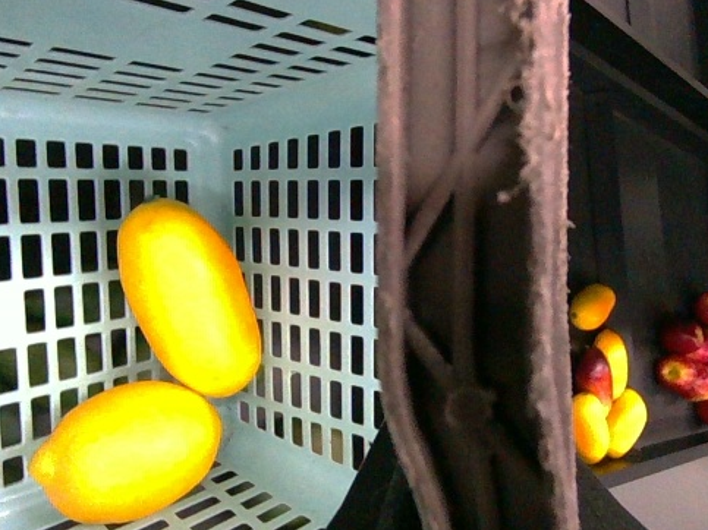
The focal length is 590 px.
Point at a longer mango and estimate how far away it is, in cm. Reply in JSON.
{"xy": [189, 295], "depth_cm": 29.0}
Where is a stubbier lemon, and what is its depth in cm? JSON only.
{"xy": [126, 451], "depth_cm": 27.4}
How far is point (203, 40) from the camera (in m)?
0.22
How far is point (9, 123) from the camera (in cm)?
28.3
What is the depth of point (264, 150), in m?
0.34
